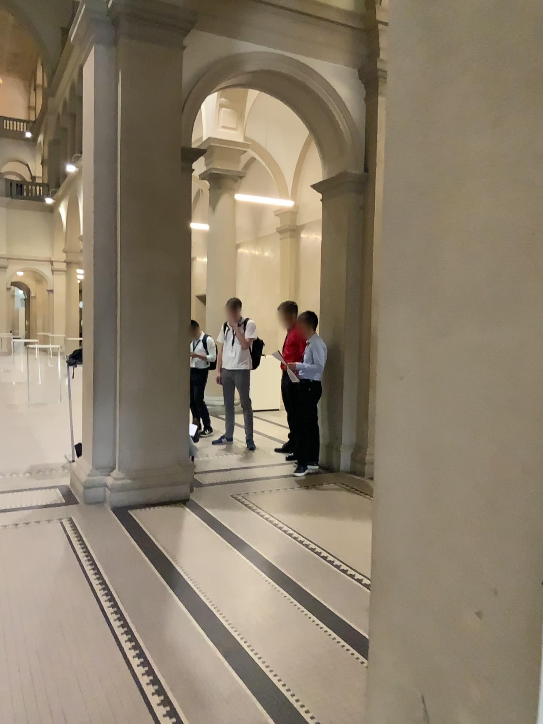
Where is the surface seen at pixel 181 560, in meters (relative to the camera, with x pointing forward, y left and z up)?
(3.96, 0.58, -1.35)

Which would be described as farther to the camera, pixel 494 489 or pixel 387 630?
pixel 387 630

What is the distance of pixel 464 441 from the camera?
50.7 inches

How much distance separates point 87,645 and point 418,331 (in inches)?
94.3

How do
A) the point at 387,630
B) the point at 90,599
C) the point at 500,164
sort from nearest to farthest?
the point at 500,164 < the point at 387,630 < the point at 90,599

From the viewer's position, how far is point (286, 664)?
2730 mm

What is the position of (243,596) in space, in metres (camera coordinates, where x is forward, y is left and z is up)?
(3.43, 0.15, -1.38)

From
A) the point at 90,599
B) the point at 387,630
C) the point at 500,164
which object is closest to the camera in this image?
the point at 500,164

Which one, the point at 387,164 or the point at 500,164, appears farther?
the point at 387,164

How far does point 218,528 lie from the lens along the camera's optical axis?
15.0ft

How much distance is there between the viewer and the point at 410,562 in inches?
56.8

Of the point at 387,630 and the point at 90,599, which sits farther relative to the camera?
the point at 90,599

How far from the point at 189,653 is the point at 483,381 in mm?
2237

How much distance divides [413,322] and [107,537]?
3540 mm

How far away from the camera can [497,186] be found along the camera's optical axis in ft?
3.92

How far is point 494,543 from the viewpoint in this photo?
1.21 meters

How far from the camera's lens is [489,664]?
3.98 ft

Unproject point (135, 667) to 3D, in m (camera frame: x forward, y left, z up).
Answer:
(2.69, 0.60, -1.40)

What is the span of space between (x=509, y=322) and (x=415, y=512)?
52cm

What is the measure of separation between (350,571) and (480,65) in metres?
3.21

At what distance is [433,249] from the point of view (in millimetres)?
1376

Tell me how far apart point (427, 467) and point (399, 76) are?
954mm

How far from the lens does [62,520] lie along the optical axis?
465 centimetres
